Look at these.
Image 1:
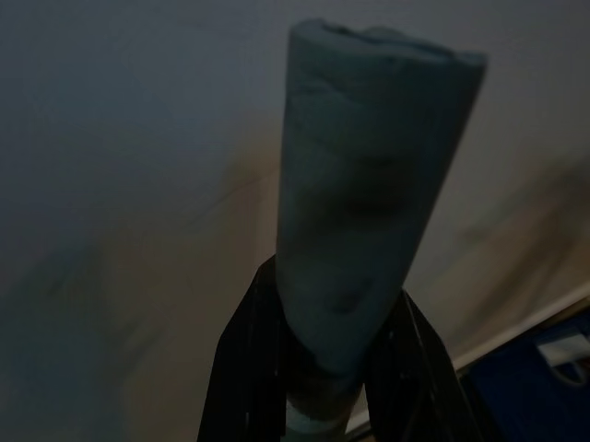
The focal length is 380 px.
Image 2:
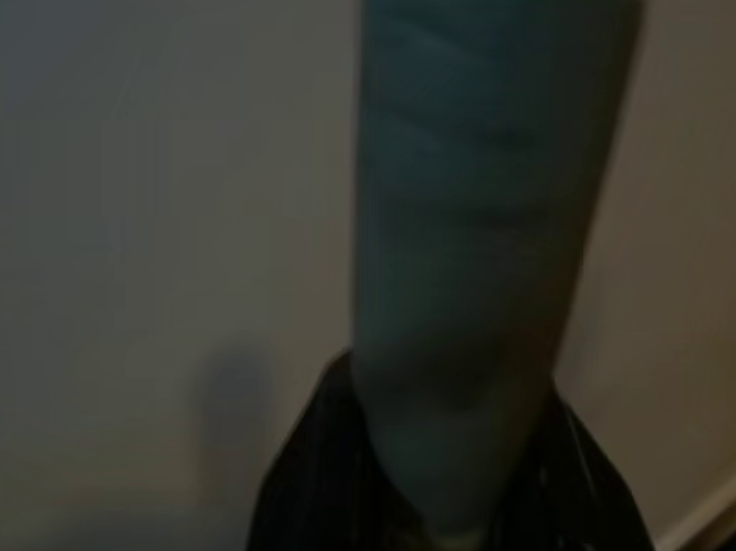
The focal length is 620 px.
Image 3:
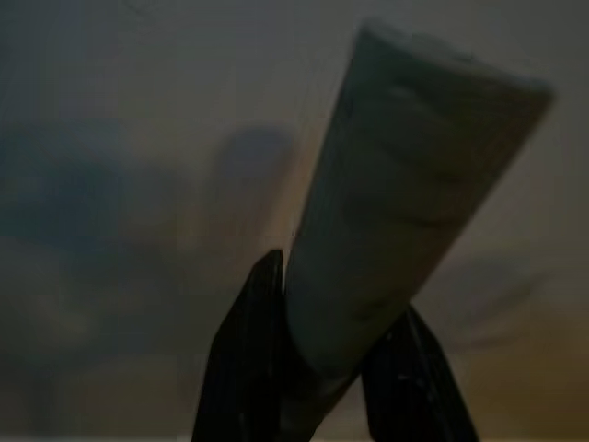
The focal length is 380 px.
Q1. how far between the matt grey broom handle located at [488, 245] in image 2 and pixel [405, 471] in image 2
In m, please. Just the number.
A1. 0.030

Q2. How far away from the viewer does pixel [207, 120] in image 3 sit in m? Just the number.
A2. 0.167

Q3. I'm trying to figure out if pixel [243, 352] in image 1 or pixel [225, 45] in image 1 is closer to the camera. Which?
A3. pixel [243, 352] in image 1

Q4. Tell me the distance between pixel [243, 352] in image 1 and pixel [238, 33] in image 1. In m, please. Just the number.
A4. 0.096

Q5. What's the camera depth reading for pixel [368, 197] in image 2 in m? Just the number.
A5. 0.063

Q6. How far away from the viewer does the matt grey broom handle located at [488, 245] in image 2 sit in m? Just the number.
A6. 0.058

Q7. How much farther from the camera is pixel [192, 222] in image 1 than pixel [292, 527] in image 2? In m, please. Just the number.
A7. 0.089

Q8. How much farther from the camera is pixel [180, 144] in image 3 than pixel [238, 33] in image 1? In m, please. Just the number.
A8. 0.058

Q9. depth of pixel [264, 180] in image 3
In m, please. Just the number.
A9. 0.187

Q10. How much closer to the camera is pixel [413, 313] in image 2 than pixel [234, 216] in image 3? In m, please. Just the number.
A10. 0.136

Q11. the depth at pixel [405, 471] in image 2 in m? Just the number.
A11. 0.071

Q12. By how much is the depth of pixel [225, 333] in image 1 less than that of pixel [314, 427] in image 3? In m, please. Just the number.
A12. 0.030

